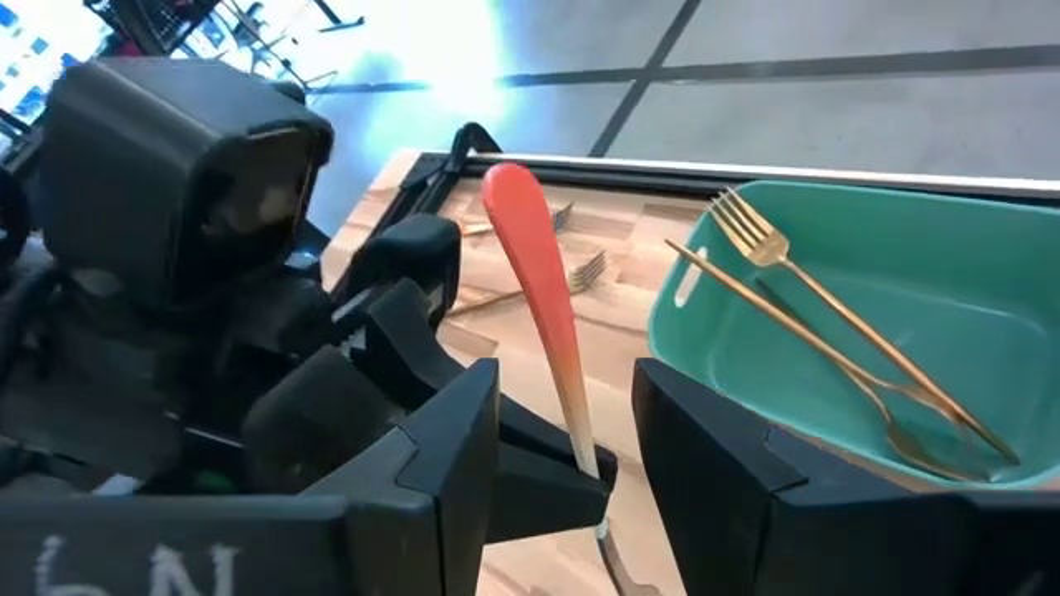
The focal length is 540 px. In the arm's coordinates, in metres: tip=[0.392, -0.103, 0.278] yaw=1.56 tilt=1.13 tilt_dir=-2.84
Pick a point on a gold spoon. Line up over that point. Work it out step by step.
Gold spoon: at (913, 449)
Going straight down, the gripper lands: below the picture
Error right in the picture ≈ 0.067 m
Error up in the picture ≈ 0.067 m
Picture right, in the arm's axes = (cos(yaw), sin(yaw)) = (cos(1.56), sin(1.56)) = (0.011, 1.000)
Picture up, in the arm's axes = (-sin(yaw), cos(yaw)) = (-1.000, 0.011)
Move = error right * picture right + error up * picture up = 0.067 * (0.011, 1.000) + 0.067 * (-1.000, 0.011) = (-0.066, 0.068) m
Goal = tip + move = (0.392, -0.103) + (-0.066, 0.068) = (0.326, -0.035) m
Length of the move = sqrt((-0.066)^2 + 0.068^2) = 0.095 m
Lined up before the move (within 0.02 m)? 0.095 >= 0.02, so no
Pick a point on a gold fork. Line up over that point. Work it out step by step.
Gold fork: at (754, 232)
Going straight down, the gripper lands: below the picture
Error right in the picture ≈ 0.031 m
Error up in the picture ≈ 0.204 m
Picture right, in the arm's axes = (cos(yaw), sin(yaw)) = (cos(1.56), sin(1.56)) = (0.011, 1.000)
Picture up, in the arm's axes = (-sin(yaw), cos(yaw)) = (-1.000, 0.011)
Move = error right * picture right + error up * picture up = 0.031 * (0.011, 1.000) + 0.204 * (-1.000, 0.011) = (-0.204, 0.033) m
Goal = tip + move = (0.392, -0.103) + (-0.204, 0.033) = (0.188, -0.070) m
Length of the move = sqrt((-0.204)^2 + 0.033^2) = 0.207 m
Lined up before the move (within 0.02 m)? 0.207 >= 0.02, so no
